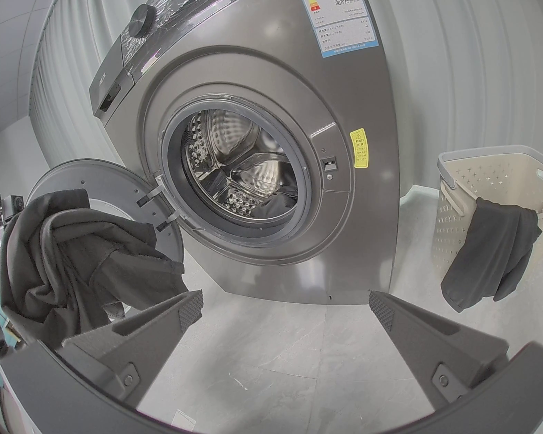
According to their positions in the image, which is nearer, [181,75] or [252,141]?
[181,75]

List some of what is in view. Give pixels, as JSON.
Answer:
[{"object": "basket", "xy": [503, 179]}]

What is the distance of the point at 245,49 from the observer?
0.17m

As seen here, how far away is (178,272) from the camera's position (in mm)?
268

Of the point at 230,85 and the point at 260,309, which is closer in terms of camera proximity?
the point at 230,85

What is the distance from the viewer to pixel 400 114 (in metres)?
0.52

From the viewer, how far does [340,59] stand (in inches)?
5.81

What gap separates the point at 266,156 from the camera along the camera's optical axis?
1.921 ft

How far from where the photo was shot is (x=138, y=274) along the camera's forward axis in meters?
0.22

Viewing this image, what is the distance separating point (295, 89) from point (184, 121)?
210mm

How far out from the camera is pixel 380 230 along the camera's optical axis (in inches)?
11.20

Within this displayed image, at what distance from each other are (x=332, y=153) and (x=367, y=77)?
11.0 centimetres

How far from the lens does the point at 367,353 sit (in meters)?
0.37

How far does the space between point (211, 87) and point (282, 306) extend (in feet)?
2.10

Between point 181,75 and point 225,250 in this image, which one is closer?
point 181,75

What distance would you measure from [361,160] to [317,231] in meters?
0.16

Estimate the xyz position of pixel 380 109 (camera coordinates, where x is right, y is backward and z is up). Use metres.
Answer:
(0.131, -0.169, 0.128)

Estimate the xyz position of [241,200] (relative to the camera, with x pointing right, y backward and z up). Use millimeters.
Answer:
(-112, -654, 61)
